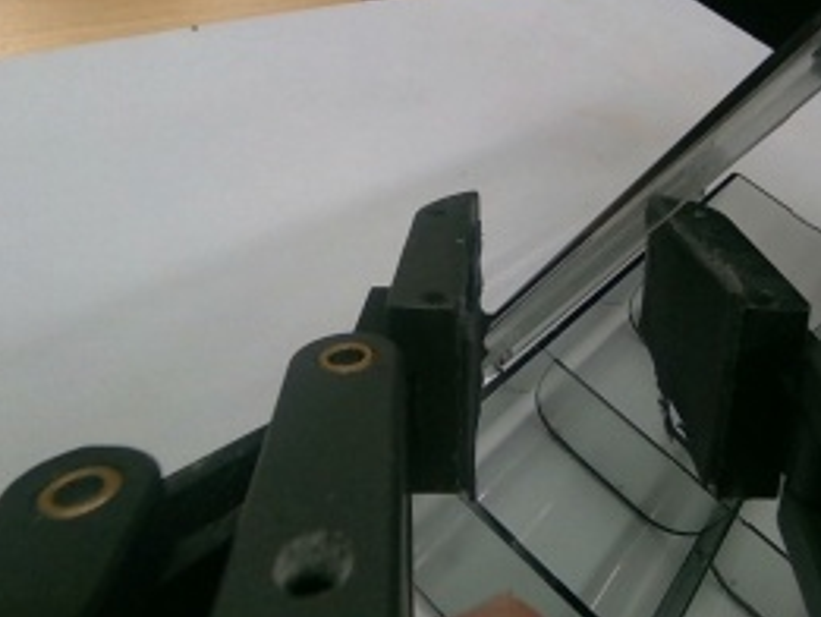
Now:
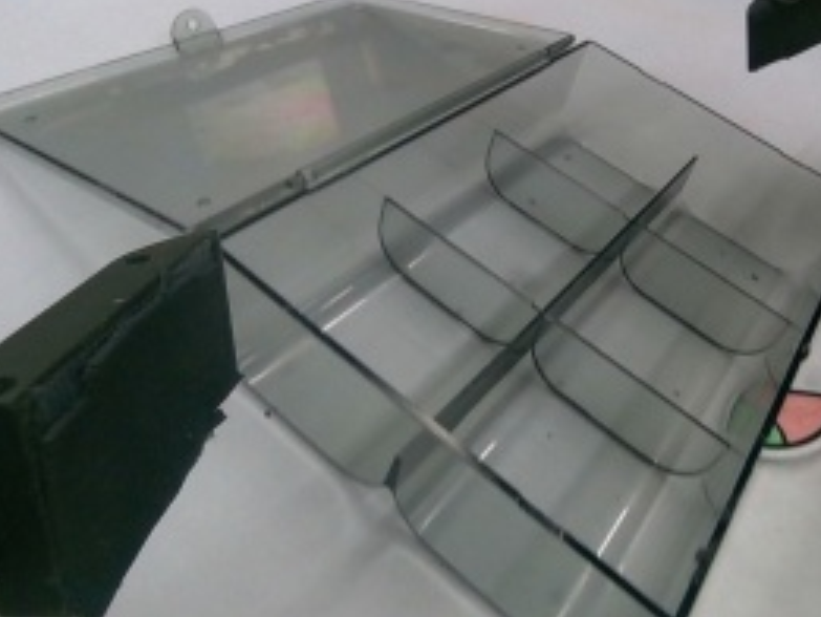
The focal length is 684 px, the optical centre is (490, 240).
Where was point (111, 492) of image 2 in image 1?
on the gripper
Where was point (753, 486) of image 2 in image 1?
out of view
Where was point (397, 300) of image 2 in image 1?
[556, 469]
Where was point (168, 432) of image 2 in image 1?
on the gripper
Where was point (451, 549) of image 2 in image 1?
out of view
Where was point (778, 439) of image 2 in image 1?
out of view
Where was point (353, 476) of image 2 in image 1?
out of view
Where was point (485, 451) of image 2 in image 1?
out of view
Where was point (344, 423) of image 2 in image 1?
out of view
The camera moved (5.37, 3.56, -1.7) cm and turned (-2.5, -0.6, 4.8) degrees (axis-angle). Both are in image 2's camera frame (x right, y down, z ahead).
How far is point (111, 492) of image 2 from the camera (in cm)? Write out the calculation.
Same point in image 1: it moves with the camera, so can't triangulate
Depth ~ 6.3 cm
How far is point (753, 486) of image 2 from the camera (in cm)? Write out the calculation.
Same point in image 1: out of view, so can't triangulate
Depth ~ 19.6 cm
